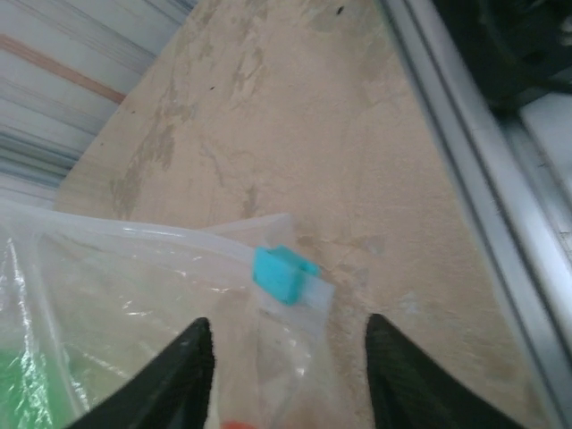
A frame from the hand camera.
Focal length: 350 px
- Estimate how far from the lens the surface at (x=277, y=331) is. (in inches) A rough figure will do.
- 7 in.
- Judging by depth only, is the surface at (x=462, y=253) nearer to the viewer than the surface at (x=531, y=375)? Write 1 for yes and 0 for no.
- 0
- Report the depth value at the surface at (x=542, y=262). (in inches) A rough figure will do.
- 5 in.
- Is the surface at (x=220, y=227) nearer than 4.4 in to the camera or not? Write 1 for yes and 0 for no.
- 0
